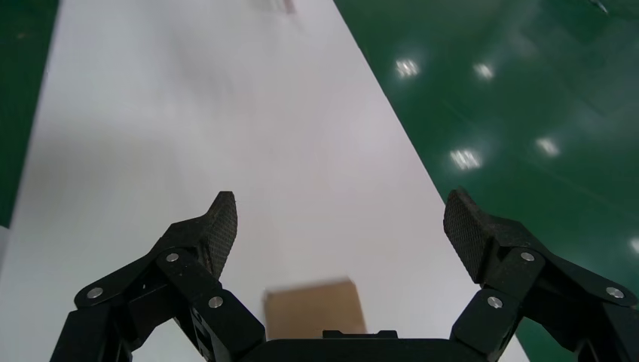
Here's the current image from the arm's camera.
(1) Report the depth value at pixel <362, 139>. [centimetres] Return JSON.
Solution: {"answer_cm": 54.6}
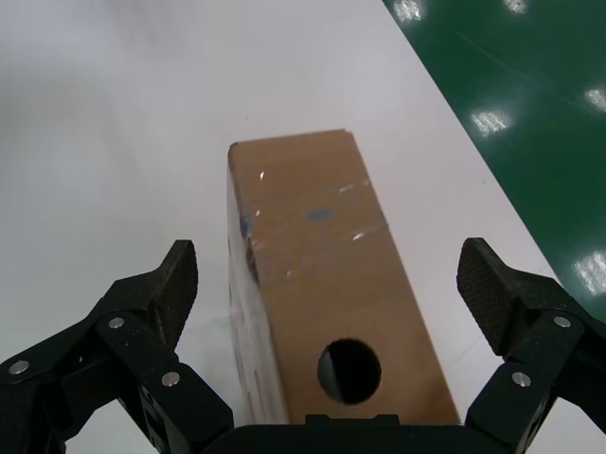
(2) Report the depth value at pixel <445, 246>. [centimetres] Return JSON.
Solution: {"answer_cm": 41.5}
